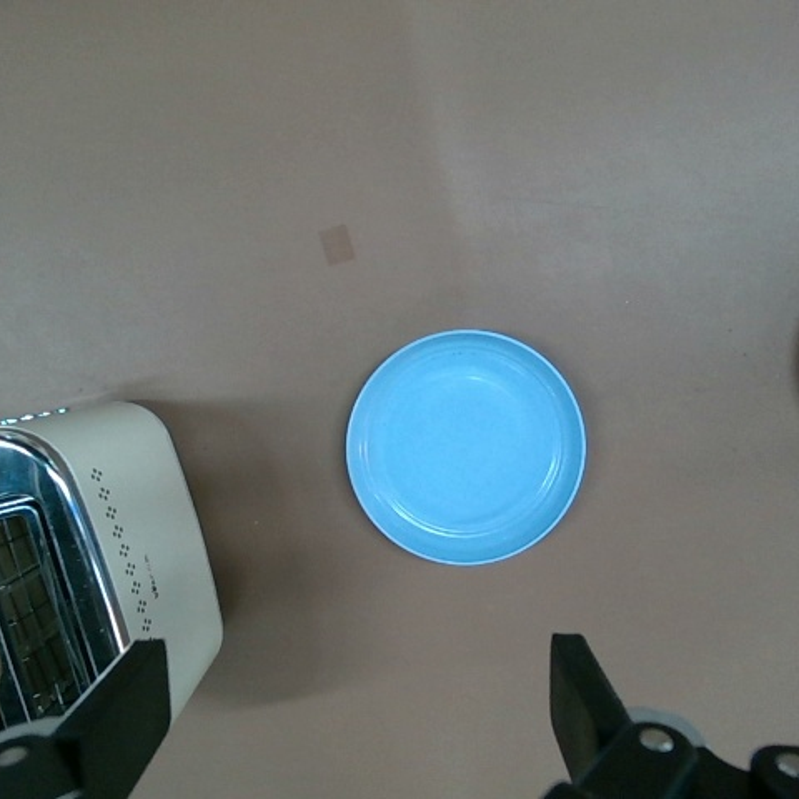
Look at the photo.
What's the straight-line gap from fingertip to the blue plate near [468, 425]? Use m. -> Around 0.391 metres
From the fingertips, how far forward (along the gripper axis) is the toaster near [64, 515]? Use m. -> Around 0.217 metres
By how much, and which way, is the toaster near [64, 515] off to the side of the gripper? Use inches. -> 7.6 inches left
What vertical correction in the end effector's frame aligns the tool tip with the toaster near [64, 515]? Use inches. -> 0.9 inches down
